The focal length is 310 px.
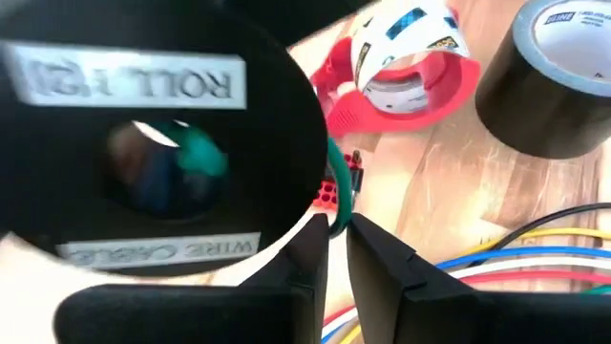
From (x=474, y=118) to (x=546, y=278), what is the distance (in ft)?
0.444

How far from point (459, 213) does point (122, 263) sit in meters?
0.228

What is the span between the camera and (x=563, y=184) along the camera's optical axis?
233 mm

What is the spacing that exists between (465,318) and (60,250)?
0.073 metres

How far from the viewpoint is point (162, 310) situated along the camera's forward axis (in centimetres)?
3.4

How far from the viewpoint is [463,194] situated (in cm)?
24.0

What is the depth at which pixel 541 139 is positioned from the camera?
0.760ft

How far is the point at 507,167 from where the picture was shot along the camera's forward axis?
0.804ft

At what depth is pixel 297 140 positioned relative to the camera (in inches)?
2.58

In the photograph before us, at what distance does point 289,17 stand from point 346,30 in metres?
0.305

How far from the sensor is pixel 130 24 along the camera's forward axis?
4.5 cm

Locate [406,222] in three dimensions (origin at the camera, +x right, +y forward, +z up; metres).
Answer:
(0.075, 0.236, -0.036)

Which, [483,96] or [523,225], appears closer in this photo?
[523,225]

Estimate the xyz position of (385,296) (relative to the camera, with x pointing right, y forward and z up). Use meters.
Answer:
(0.017, 0.069, -0.027)

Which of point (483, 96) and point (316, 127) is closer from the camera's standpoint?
point (316, 127)

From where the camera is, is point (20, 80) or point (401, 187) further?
point (401, 187)

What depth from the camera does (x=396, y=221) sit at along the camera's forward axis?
23.7cm

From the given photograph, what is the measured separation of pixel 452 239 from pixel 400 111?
0.357ft

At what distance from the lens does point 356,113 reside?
24.4 cm

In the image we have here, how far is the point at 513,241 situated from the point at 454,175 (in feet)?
0.204

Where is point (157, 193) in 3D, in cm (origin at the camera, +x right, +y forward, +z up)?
(-3.1, 6.3, -0.4)

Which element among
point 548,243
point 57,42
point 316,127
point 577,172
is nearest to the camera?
point 57,42

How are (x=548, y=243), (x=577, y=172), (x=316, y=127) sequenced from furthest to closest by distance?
(x=577, y=172), (x=548, y=243), (x=316, y=127)
